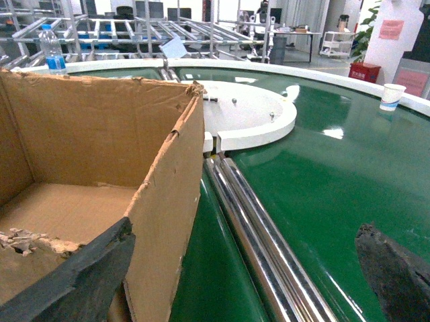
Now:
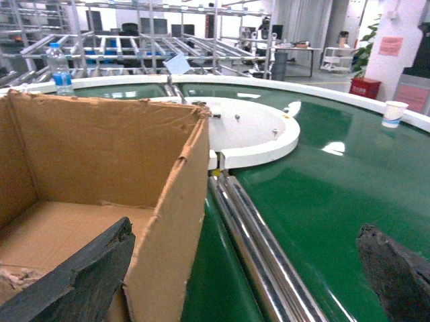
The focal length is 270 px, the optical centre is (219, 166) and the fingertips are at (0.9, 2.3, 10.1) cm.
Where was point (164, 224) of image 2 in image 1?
[156, 193]
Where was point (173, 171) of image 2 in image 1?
[165, 143]
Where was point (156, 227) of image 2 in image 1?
[147, 193]
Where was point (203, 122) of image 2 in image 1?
[197, 99]
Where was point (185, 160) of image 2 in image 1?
[178, 134]
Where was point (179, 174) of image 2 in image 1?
[171, 147]
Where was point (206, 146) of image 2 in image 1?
[201, 124]
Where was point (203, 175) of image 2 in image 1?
[197, 153]
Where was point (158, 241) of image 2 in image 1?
[150, 208]
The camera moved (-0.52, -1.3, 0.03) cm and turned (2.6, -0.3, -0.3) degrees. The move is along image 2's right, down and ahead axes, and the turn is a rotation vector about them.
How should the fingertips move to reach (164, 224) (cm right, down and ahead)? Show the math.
Match in image 1: (156, 193)
Lens distortion: small
With the camera's turn undone = (156, 193) rotated by (-2.6, 0.3, 0.3) degrees = (157, 205)
Shift in y = 205 - 224 = -19 px
Pixels from centre = 205 - 166 = 39 px
Depth = (focal length · move down - pixels from centre · move ahead) / shift = (270 · (-1.3) - 39 · 0.03) / (-19) = (-351 - 1.17) / (-19) = -352.17 / (-19) = 18.5 cm
Right of the camera = (x - centre x) · depth / focal length = (164 - 219) · 18.5 / 270 = -3.8 cm
Down from the camera = (y - centre y) · depth / focal length = (224 - 166) · 18.5 / 270 = 4.0 cm
From the fingertips = (right, down, depth) - fingertips = (-3.8, 4.0, 18.5) - (0.9, 2.3, 10.1) = (-4.7, 1.7, 8.4) cm
Would closing now pinch that exact spot? no
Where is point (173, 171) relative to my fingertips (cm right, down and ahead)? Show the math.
Match in image 1: (165, 143)
Lens distortion: small
With the camera's turn undone = (165, 143) rotated by (-2.6, 0.3, 0.3) degrees = (167, 155)
Shift in y = 155 - 171 = -16 px
Pixels from centre = 155 - 166 = -11 px
Depth = (focal length · move down - pixels from centre · move ahead) / shift = (270 · (-1.3) - (-11) · 0.03) / (-16) = (-351 - (-0.33)) / (-16) = -350.67 / (-16) = 21.9 cm
Right of the camera = (x - centre x) · depth / focal length = (173 - 219) · 21.9 / 270 = -3.7 cm
Down from the camera = (y - centre y) · depth / focal length = (171 - 166) · 21.9 / 270 = 0.4 cm
From the fingertips = (right, down, depth) - fingertips = (-3.7, 0.4, 21.9) - (0.9, 2.3, 10.1) = (-4.6, -1.9, 11.8) cm
Would closing now pinch that exact spot? no
